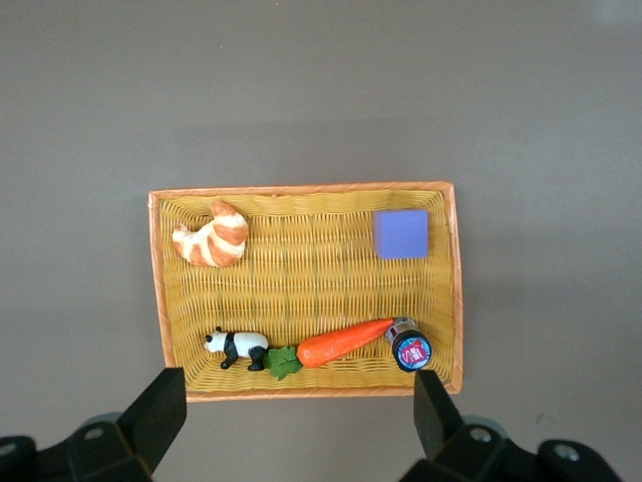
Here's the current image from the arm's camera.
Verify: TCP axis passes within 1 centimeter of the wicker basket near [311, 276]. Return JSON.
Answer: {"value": false}
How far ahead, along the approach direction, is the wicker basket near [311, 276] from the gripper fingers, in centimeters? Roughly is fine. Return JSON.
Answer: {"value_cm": 40}
